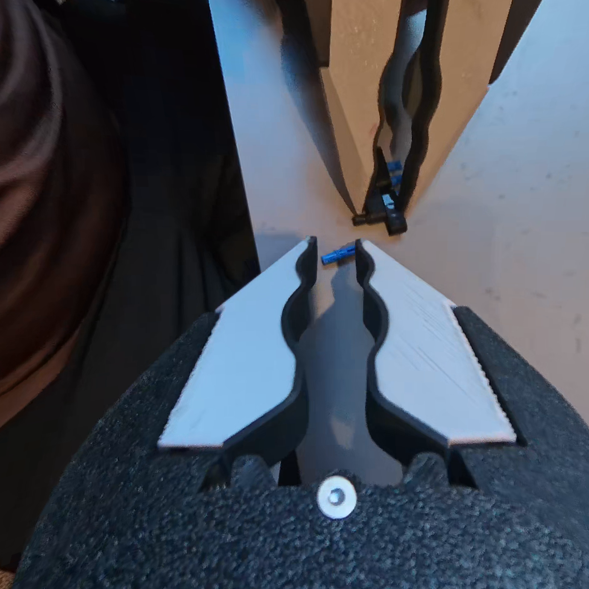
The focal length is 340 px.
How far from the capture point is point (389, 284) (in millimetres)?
103

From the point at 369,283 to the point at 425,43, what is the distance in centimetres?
10.4

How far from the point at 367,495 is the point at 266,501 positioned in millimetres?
15

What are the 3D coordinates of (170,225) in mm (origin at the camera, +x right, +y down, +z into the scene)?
(-92, -54, 279)

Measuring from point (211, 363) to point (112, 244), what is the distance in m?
0.21

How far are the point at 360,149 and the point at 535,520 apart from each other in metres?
0.13

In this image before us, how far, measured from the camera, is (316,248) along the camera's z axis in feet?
0.46

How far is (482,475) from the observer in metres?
0.06

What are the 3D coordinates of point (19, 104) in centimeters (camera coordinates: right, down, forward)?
(-13.6, -9.7, 19.1)

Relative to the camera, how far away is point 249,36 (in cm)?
18.8

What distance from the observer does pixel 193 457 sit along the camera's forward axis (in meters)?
0.07

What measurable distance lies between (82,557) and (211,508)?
0.061ft

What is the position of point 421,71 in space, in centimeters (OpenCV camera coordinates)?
(5.5, -9.5, 13.5)

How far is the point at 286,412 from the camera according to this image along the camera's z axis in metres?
0.07

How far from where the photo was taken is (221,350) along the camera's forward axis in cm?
8.6

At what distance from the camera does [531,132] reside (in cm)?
17.3

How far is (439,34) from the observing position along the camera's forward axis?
0.378 ft
